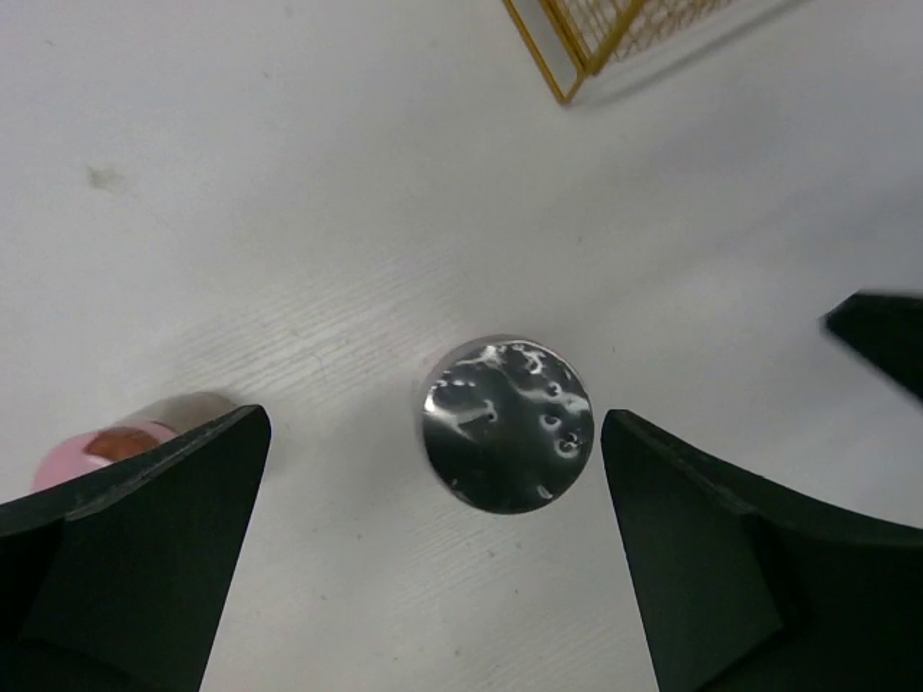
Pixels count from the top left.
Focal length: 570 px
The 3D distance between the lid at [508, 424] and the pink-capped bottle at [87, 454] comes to 157 millimeters.
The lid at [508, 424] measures 56 millimeters across.
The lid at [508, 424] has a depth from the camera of 180 millimeters.
